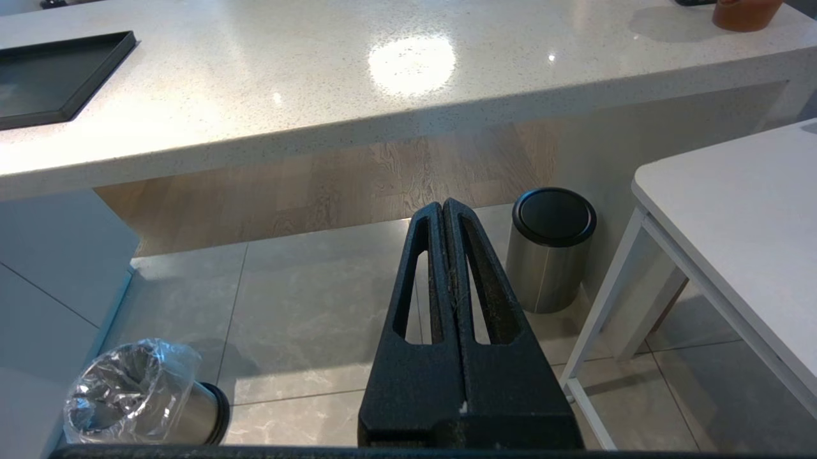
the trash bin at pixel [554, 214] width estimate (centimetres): 19.4
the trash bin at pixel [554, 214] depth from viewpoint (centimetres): 104.2
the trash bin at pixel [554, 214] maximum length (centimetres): 35.8
